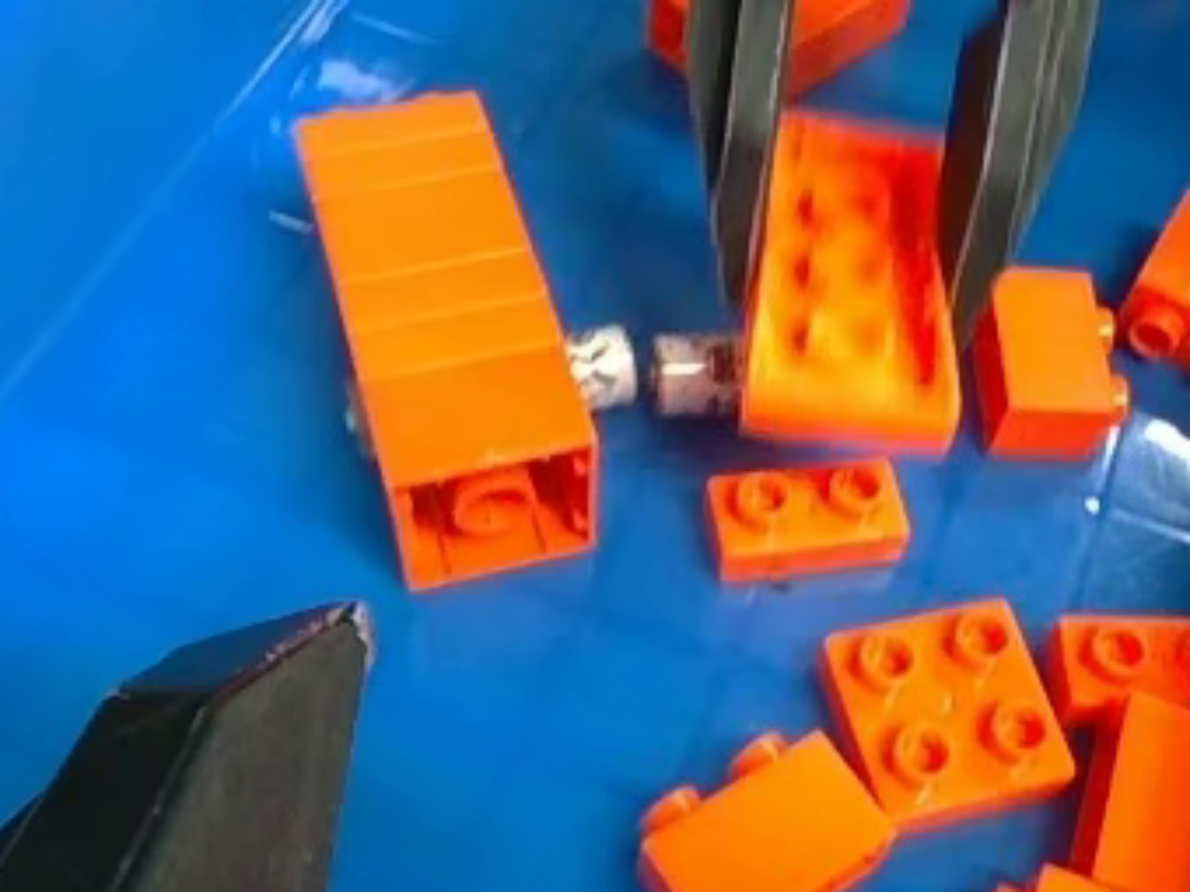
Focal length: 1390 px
**How wide should I open the fingers to get around the long orange plastic block at 939,701 in m? Format: JSON**
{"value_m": 0.027}

**Before I do anything, I need to know how wide the big long orange block at 474,407 is. Measure in m. Format: JSON**
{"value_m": 0.028}

**what is distance of the long orange plastic block at 939,701 to the camera
Measure in m. Format: JSON**
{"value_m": 0.184}

**Please report the distance between the lens and the big long orange block at 474,407. Measure in m. Format: JSON**
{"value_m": 0.182}

